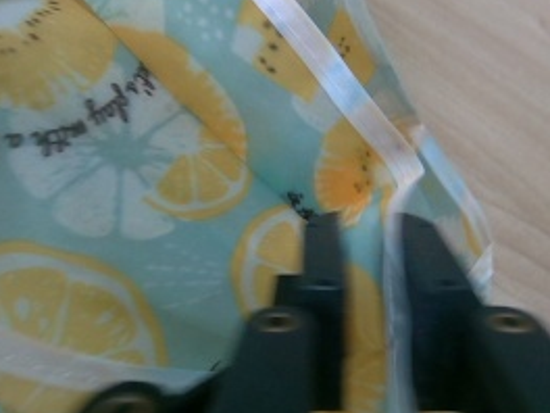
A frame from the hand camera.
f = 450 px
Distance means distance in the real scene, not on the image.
- Compute the norm of the vector from the spot at pixel x=434, y=282 to the spot at pixel x=155, y=301.
- 11.2 centimetres
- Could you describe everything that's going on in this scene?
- A teal fabric item printed with yellow citrus slices and dark lettering is spread over a pale wood-grain surface. It has shiny white trim along its edges and looks creased or folded in places. The dark jaws of a gripper reach in from the bottom, with part of the fabric and its white trim between them.
- In the actual world, the spot at pixel x=117, y=282 is how far from the white-hemmed cloth seen at x=96, y=159?
- 4.5 centimetres
- Could you estimate how far the spot at pixel x=401, y=5 is from the camera?
- 24.0 centimetres
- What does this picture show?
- A close-up of a black gripper at a teal, fruit-patterned piece of fabric with white edging.
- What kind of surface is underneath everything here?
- A light wood-grain surface
